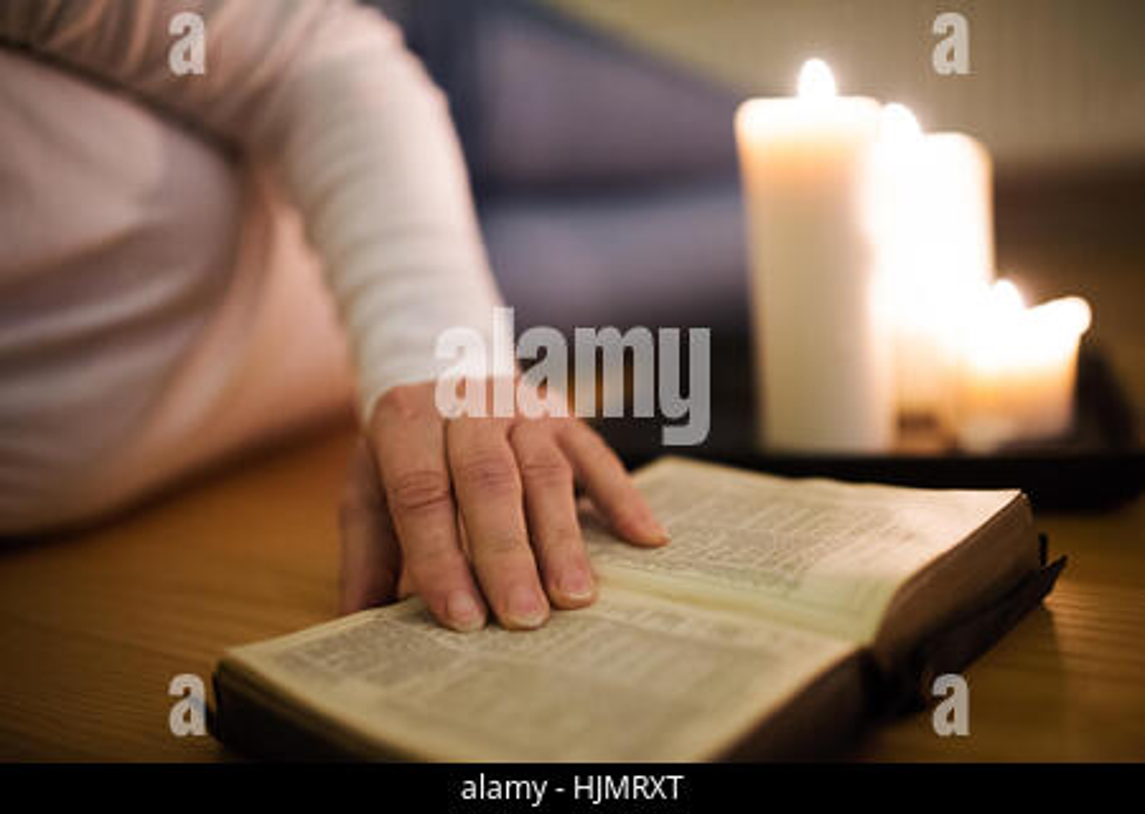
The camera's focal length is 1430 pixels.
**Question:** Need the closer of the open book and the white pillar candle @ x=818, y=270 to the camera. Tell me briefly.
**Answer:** The open book, by the look of it.

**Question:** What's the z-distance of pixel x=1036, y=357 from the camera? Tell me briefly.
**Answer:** Close to 0.576 meters.

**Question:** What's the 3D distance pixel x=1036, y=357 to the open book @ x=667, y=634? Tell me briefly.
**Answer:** Approximately 0.245 meters.

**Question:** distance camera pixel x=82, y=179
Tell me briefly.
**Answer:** Around 0.579 meters.

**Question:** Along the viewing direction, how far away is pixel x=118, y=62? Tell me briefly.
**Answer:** That's 0.584 meters.

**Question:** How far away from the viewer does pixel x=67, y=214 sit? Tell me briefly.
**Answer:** About 0.576 meters from the camera.

